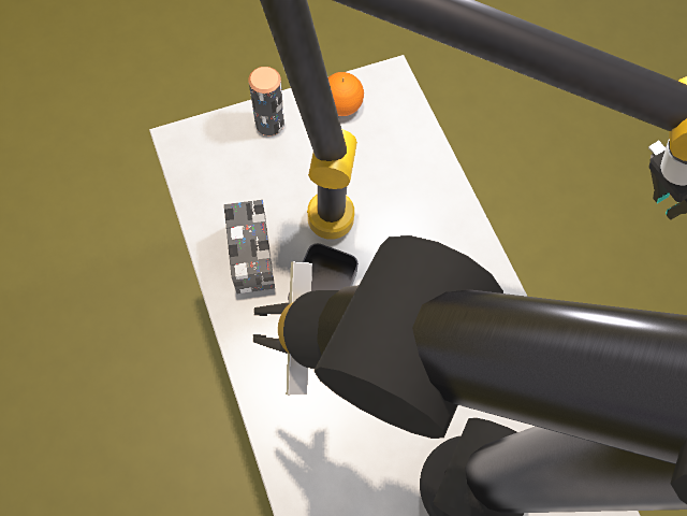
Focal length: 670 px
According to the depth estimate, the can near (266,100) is 110.7 centimetres from the camera.
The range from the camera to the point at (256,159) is 118.9 centimetres.
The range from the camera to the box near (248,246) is 104.1 centimetres.
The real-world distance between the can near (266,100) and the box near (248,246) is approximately 25.3 centimetres.
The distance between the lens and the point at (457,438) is 98.0 centimetres.
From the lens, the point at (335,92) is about 117.0 centimetres away.
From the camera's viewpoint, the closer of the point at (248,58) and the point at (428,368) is the point at (428,368).
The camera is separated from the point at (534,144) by 226.1 centimetres.
